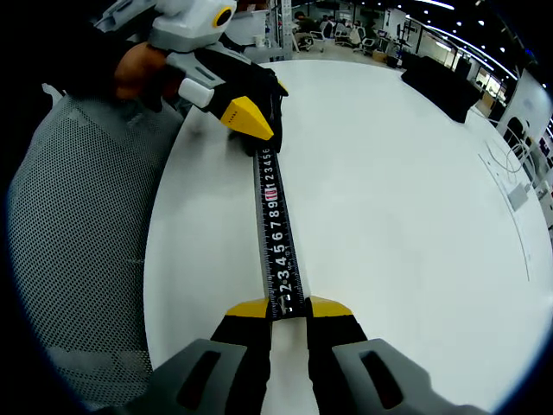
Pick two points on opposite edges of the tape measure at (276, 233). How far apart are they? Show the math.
Physical size ≈ 2.5 cm
Endpoints: (259, 235), (291, 232)
Size in pixels = √((291 - 259)² + (235 - 232)²) = 32 px
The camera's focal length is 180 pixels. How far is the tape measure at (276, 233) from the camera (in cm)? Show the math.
Distance from the camera = focal length × physical size / size in pixels = 180 × 2.5 / 32 = 14.1 cm
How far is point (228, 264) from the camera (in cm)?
14.3
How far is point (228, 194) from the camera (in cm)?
17.6
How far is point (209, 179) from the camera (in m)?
0.188
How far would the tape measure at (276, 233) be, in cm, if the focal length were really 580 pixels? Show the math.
Distance from the camera = focal length × physical size / size in pixels = 580 × 2.5 / 32 = 45.3 cm
